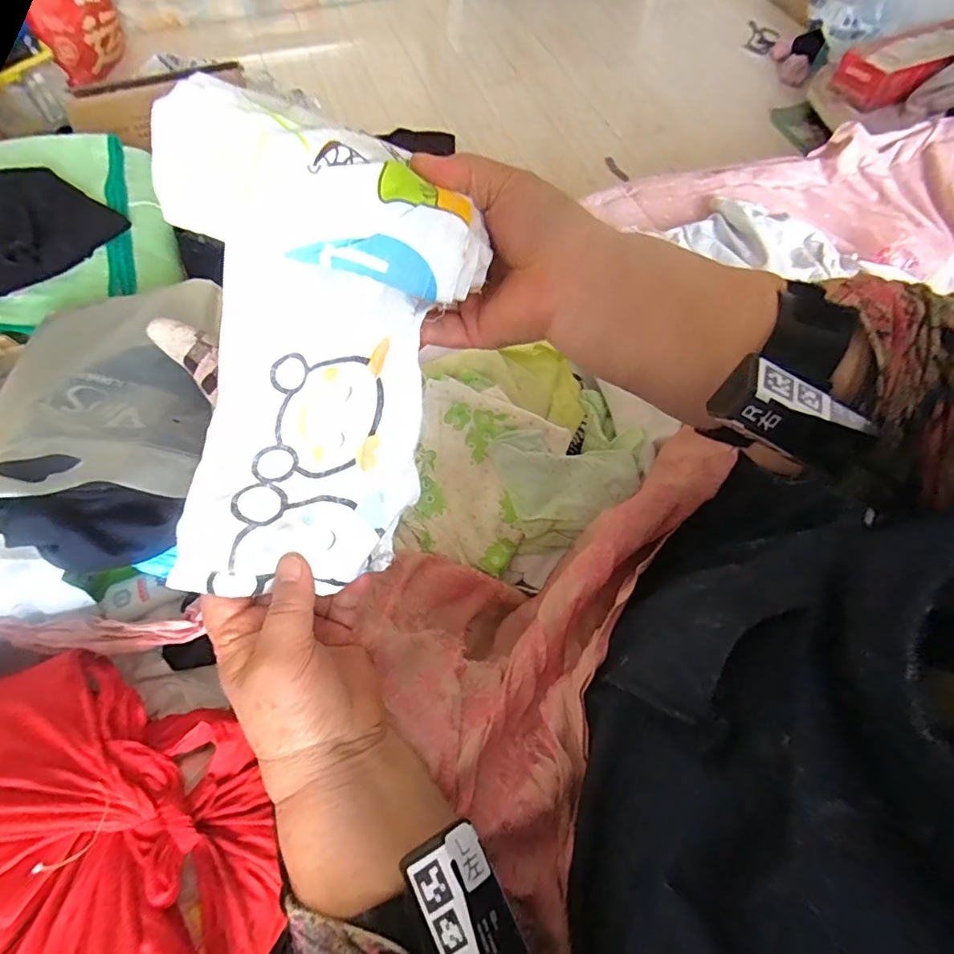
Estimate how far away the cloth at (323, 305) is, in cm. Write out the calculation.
Edges: (303, 107), (323, 595)
Actual span: about 27.3 cm
Span in the image = sqrt((323 - 303)^2 + (595 - 107)^2) = 488 px
Focal length: about 510 px
Depth = focal length * actual span / span in the image = 510 * 27.3 / 488 = 28.5 cm
